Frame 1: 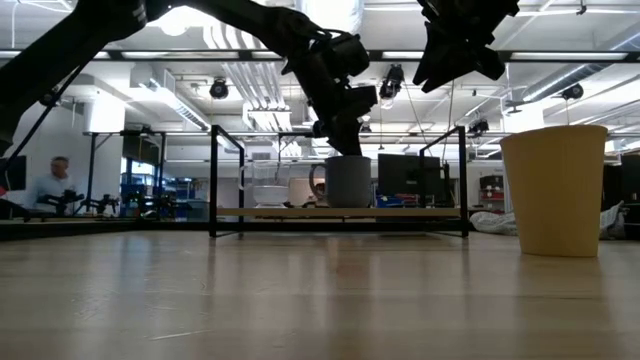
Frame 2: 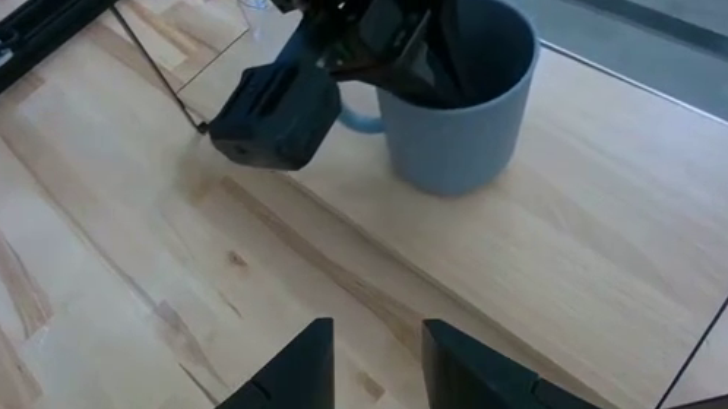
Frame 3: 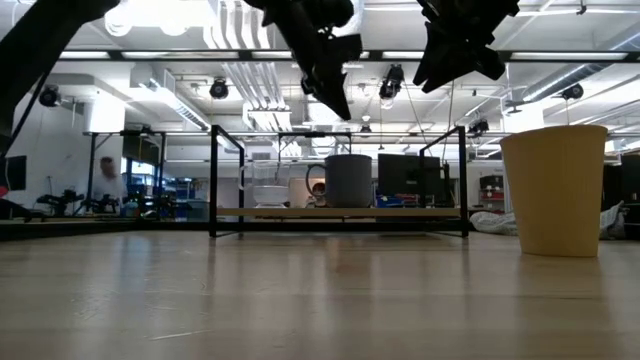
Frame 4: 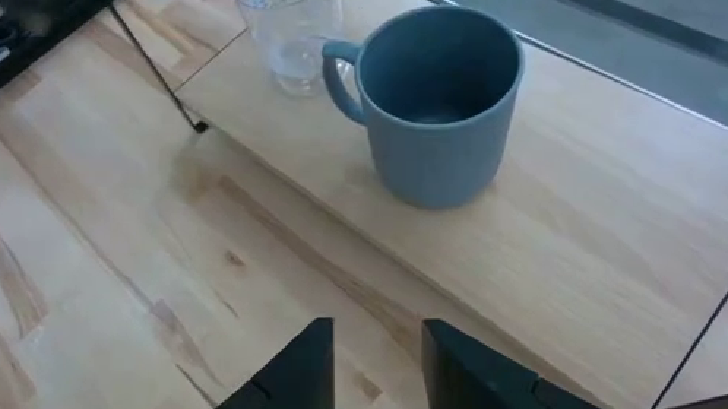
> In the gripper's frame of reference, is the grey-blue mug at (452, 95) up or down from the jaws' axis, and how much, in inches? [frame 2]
up by 1.9
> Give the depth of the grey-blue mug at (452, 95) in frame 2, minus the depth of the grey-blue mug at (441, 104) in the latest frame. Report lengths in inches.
-3.2
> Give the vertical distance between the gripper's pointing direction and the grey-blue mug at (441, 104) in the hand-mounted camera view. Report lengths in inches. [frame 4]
up by 1.6
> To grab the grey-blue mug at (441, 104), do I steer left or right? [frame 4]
right
